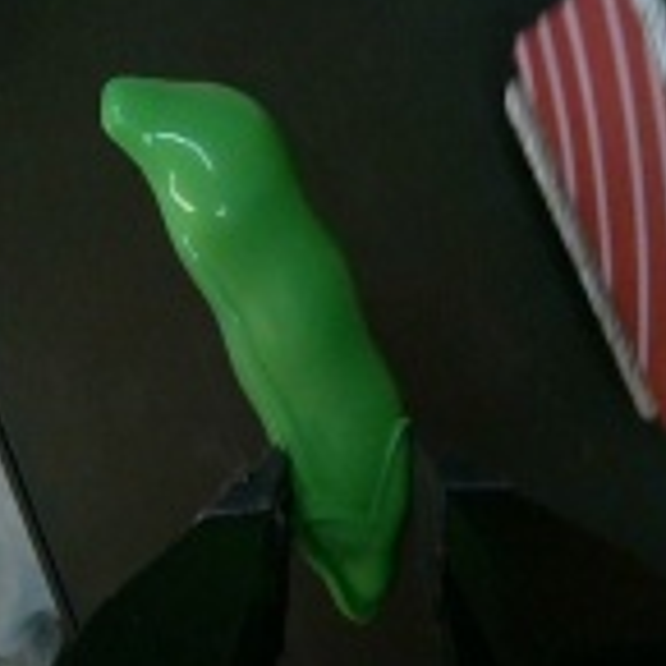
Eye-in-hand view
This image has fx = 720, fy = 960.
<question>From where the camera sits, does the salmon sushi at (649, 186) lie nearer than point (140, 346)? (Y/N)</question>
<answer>Y</answer>
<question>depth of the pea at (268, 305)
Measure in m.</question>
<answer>0.122 meters</answer>
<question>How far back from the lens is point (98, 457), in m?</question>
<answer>0.255 meters</answer>
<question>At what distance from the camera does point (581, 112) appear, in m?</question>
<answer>0.163 meters</answer>
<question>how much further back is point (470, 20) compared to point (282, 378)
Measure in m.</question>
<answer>0.061 meters</answer>
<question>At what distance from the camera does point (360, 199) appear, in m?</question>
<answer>0.203 meters</answer>
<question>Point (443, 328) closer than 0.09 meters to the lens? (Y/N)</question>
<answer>N</answer>
